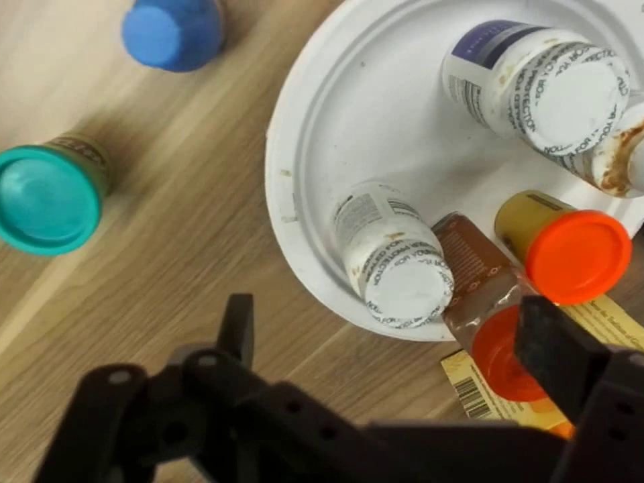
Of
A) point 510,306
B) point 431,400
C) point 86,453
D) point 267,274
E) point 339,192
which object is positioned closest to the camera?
point 86,453

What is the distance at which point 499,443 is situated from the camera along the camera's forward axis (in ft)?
0.305

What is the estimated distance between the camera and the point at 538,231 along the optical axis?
0.829ft

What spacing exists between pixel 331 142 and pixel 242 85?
55mm

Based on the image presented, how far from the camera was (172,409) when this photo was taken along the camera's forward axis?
109 mm

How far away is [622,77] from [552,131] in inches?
1.13

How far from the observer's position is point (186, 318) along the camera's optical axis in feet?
1.013

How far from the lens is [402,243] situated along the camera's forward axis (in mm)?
216

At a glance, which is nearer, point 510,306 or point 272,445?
point 272,445

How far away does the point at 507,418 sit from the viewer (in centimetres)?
28.9

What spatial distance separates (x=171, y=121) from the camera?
9.99 inches

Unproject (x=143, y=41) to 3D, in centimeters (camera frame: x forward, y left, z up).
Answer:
(13.6, 5.0, 5.7)

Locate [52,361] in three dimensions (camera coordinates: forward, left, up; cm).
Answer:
(31.3, 17.7, -7.9)

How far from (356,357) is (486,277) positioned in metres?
0.132

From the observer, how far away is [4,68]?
9.17 inches

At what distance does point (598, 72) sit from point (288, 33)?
136mm

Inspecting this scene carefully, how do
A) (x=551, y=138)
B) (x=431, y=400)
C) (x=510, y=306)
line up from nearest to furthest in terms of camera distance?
(x=551, y=138) → (x=510, y=306) → (x=431, y=400)

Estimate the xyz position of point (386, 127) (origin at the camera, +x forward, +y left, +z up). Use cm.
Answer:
(26.7, -3.4, 6.1)

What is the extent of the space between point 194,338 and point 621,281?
0.280 m

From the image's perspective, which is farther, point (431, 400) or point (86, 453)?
point (431, 400)

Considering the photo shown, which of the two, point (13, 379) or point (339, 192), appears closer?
point (339, 192)

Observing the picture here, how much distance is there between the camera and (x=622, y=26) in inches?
9.44

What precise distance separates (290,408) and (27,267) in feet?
0.835
